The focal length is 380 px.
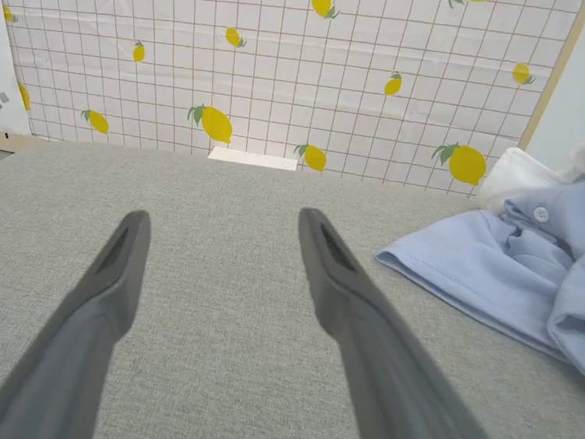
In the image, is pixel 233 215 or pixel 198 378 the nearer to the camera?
pixel 198 378

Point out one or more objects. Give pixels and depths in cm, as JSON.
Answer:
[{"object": "panel", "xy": [298, 46], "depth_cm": 81.3}]

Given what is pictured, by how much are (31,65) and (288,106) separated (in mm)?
689

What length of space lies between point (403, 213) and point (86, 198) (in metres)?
0.31

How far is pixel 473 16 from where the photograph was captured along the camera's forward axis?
77.3cm

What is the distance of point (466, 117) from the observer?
882mm

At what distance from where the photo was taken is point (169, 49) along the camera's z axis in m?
0.83

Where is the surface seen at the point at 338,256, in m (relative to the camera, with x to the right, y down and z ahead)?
(0.011, 0.009, 0.099)

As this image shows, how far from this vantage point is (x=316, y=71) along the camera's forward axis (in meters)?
0.84

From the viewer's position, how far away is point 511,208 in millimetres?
378

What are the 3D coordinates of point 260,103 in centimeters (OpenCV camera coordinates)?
(-7.6, -27.9, 88.9)

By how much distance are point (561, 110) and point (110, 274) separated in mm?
1217

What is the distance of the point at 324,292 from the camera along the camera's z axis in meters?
0.09

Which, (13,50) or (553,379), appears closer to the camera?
(553,379)

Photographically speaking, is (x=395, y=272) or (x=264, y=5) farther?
(x=264, y=5)

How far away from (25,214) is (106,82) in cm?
71.4

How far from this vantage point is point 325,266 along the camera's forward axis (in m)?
0.10

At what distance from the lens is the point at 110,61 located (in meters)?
0.85
